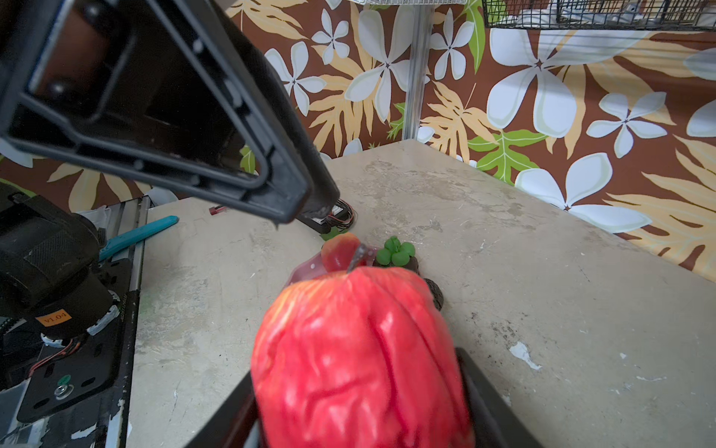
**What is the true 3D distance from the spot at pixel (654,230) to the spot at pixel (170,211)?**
0.879 m.

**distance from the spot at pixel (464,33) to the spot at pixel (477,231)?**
0.462 m.

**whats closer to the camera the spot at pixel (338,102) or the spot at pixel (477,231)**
The spot at pixel (477,231).

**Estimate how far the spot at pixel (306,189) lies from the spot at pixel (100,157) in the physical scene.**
0.063 m.

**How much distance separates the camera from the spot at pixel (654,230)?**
0.422 m.

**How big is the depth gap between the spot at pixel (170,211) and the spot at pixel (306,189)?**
0.428 m.

